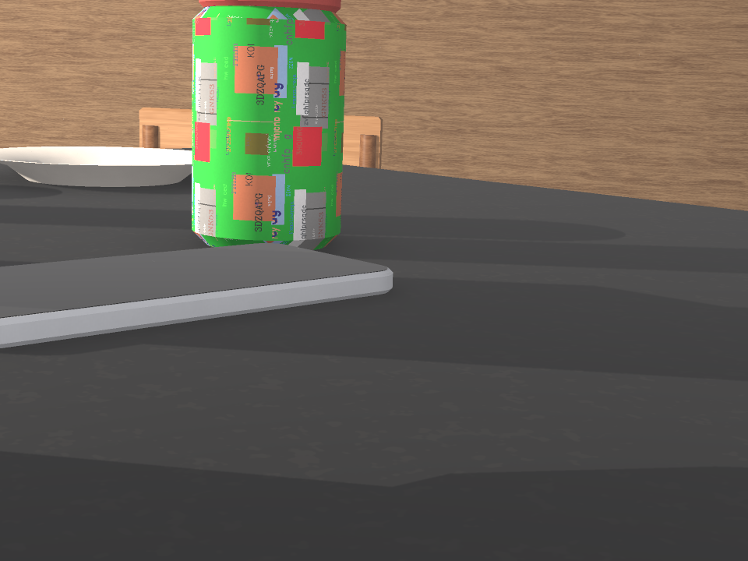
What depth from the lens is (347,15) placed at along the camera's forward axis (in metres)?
2.74

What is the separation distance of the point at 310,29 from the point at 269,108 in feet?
0.12

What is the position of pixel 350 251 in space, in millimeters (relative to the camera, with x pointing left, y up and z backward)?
(10, 13, -475)

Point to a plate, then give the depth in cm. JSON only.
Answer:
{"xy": [99, 172], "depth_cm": 68.5}

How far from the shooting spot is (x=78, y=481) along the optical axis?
0.654ft

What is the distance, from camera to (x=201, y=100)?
0.46 m

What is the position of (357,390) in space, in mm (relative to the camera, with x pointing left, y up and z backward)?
(4, -26, -264)

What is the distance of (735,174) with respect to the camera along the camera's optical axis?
2652mm

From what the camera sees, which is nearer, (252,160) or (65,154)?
(252,160)

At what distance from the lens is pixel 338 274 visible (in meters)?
0.37

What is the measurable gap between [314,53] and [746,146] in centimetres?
238.0

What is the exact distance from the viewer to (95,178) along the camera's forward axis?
690 millimetres

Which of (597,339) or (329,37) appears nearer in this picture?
(597,339)

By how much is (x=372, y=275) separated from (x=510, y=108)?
94.27 inches

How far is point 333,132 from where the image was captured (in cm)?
46.6

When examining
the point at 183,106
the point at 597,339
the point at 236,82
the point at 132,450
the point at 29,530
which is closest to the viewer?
the point at 29,530

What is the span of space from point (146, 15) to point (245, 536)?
2.79m

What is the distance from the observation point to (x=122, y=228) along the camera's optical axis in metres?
0.52
